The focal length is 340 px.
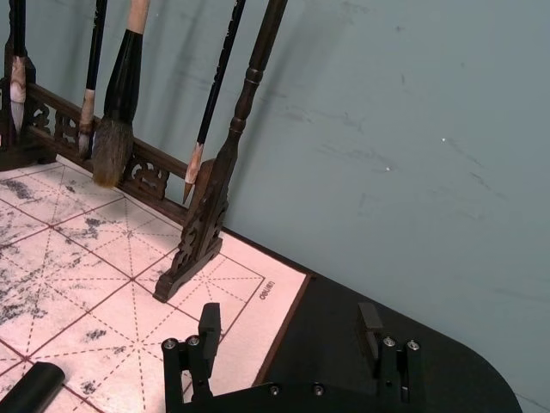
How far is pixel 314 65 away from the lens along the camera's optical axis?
360mm

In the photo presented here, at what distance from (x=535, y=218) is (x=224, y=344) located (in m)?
0.336

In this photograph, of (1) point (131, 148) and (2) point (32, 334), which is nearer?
(2) point (32, 334)

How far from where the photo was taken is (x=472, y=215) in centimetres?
36.5

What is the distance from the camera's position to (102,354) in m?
0.241

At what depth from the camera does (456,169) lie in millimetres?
355

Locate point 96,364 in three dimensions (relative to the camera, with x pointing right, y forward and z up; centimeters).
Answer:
(-12.3, 23.3, -11.0)

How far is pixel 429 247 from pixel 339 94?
202 mm

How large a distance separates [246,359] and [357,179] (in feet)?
0.740

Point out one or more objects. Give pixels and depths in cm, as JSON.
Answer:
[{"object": "marker cap", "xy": [30, 388], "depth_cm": 19.4}]

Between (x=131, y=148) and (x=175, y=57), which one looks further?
(x=175, y=57)

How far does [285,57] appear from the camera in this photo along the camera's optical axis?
0.365 m

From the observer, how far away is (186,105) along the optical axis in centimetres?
41.6

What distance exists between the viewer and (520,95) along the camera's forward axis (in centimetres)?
31.8

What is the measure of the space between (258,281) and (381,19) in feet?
0.968

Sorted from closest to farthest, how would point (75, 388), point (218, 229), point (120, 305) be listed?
point (75, 388) → point (120, 305) → point (218, 229)

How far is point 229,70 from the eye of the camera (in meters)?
0.388

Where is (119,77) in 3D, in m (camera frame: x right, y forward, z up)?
(-0.125, 0.274, 0.105)
